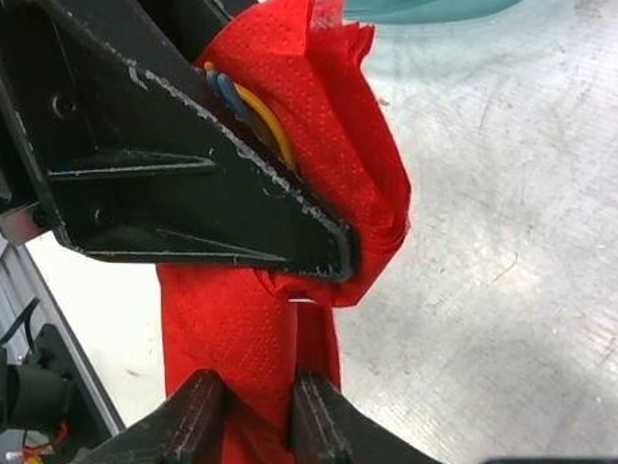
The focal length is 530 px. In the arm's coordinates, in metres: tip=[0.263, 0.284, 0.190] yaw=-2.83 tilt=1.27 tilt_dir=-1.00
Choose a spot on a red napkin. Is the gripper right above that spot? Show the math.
Red napkin: at (229, 318)
Going straight down, the gripper lands at: (477, 419)
Gap right in the picture ≈ 0.010 m, after correcting for the viewing angle (in raw pixels, the point is left of the landing spot)
Gap up in the picture ≈ 0.009 m
Picture right, in the arm's axes = (cos(yaw), sin(yaw)) = (cos(-2.83), sin(-2.83)) = (-0.952, -0.307)
Picture up, in the arm's axes = (-sin(yaw), cos(yaw)) = (0.307, -0.952)
Move = gap right × picture right + gap up × picture up = 0.010 × (-0.952, -0.307) + 0.009 × (0.307, -0.952) = (-0.007, -0.012) m
New position = tip + move = (0.263, 0.284) + (-0.007, -0.012) = (0.256, 0.272) m
Length of the move = √((-0.007)² + (-0.012)²) = 0.014 m
Lined up (within 0.02 m)? 0.014 < 0.02, so yes
